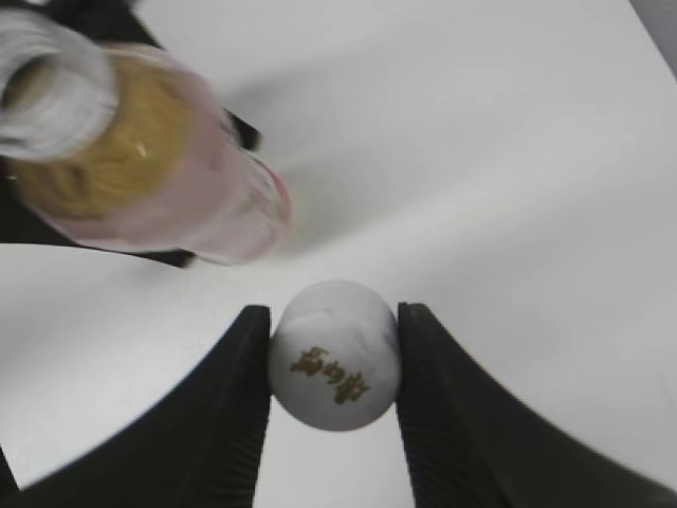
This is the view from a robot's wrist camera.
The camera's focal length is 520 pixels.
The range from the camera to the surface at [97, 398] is 34.2 centimetres.
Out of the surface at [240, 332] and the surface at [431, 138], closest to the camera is the surface at [240, 332].
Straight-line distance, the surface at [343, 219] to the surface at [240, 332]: 27.7 centimetres.
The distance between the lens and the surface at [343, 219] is 37.5 centimetres.
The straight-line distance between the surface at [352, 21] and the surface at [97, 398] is 32.5 centimetres.
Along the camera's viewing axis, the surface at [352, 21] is 40.4 centimetres out.
